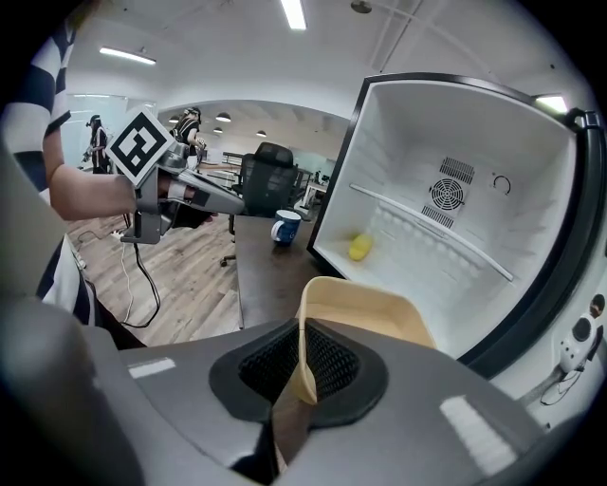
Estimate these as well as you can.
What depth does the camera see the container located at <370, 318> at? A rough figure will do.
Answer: 155 mm
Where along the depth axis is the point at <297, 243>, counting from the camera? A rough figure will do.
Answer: 485 mm
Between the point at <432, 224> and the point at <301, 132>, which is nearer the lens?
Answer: The point at <432, 224>
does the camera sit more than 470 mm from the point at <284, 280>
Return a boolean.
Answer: False
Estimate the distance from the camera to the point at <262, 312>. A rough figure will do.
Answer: 229 mm
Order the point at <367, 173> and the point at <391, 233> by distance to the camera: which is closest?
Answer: The point at <367, 173>
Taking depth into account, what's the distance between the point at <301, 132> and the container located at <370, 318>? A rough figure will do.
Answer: 4686 mm
